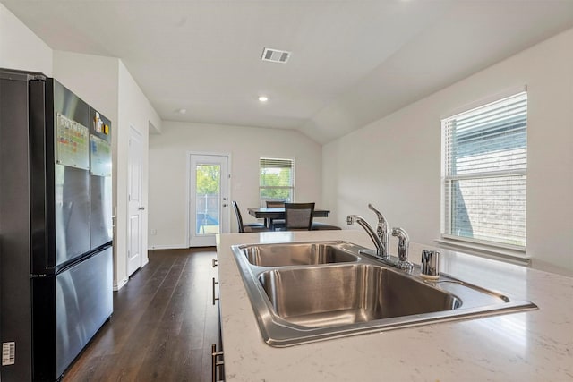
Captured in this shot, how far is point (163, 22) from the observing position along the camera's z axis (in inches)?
92.6

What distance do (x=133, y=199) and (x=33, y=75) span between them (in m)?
2.34

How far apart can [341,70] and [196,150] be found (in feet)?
11.3

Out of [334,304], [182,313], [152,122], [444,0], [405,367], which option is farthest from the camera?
[152,122]

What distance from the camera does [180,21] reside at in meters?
2.33

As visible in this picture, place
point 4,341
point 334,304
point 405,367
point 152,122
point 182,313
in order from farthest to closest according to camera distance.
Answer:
point 152,122 > point 182,313 > point 4,341 > point 334,304 > point 405,367

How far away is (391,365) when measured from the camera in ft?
1.44

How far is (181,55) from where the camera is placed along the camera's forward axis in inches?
114

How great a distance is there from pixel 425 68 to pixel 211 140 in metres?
4.14

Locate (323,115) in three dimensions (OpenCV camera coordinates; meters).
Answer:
(0.69, -1.41, 4.97)

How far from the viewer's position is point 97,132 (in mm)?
2023

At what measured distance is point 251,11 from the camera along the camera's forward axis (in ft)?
7.22

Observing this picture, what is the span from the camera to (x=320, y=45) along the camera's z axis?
8.86ft

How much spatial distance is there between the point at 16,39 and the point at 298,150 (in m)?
4.69

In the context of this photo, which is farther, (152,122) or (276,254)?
(152,122)

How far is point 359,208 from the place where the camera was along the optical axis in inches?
189

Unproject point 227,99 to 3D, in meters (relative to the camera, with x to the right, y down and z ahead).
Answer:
(-0.94, -1.46, 4.25)

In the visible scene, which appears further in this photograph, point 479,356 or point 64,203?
point 64,203

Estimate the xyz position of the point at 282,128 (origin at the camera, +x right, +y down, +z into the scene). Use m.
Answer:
(-0.09, -1.41, 6.01)

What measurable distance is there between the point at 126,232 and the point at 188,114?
2654 mm

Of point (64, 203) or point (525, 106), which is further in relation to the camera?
point (525, 106)

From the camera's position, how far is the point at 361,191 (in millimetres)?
4730

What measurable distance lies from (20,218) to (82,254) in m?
0.47
